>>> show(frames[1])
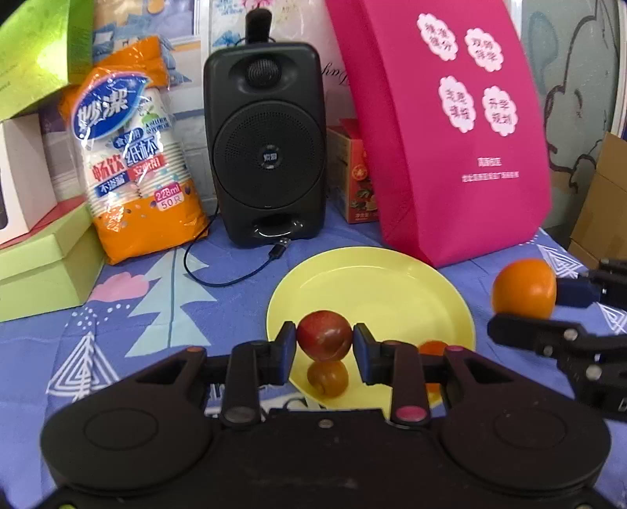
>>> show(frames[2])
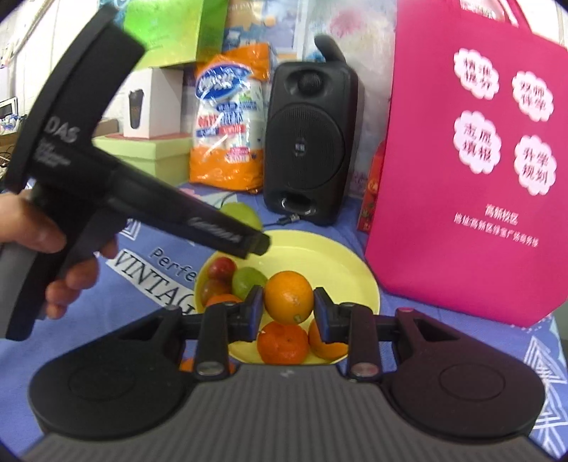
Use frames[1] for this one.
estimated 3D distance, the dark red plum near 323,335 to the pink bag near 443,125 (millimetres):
267
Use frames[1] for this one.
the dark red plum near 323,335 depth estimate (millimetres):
139
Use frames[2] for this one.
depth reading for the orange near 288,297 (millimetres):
126
